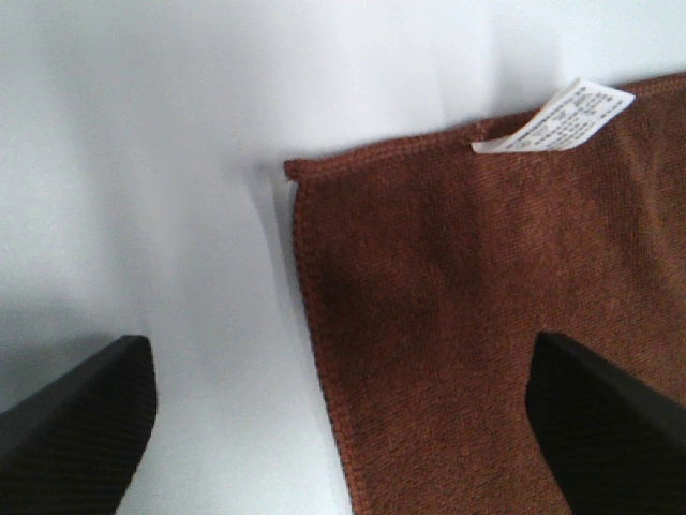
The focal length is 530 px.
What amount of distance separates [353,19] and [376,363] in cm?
9.9

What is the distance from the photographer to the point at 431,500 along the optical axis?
6.51 inches

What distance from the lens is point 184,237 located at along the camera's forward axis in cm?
13.7

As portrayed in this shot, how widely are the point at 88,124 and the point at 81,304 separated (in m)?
0.043

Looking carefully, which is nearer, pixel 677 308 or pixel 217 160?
pixel 217 160

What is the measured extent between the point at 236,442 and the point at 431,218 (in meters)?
0.084

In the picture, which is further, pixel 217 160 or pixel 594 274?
pixel 594 274

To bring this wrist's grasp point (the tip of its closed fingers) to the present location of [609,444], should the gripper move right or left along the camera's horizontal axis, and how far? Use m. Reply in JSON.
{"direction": "right", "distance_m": 0.046}

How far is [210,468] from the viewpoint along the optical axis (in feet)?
0.469

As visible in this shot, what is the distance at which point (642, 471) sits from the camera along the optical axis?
8.1 centimetres

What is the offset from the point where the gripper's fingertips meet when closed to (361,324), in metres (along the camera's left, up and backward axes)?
(-0.006, 0.005, -0.033)

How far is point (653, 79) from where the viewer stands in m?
0.184

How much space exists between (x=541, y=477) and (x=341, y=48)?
15.3cm

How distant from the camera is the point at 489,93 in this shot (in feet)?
0.541

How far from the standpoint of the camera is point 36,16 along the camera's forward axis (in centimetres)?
12.3

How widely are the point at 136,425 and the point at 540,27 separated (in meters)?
0.160

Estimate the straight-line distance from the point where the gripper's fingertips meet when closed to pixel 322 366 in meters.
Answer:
0.031

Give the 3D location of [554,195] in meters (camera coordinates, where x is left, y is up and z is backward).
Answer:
(-0.070, 0.012, -0.173)

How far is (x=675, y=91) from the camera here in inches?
7.42

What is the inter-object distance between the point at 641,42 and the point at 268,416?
0.173m

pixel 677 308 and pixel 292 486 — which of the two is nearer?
pixel 292 486

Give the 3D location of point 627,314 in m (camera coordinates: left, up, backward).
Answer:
(-0.100, -0.028, -0.187)

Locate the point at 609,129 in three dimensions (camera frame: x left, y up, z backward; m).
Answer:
(-0.089, 0.035, -0.178)

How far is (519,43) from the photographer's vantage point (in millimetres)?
167

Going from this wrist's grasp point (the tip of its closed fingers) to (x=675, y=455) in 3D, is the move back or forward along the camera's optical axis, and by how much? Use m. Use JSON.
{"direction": "back", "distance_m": 0.047}
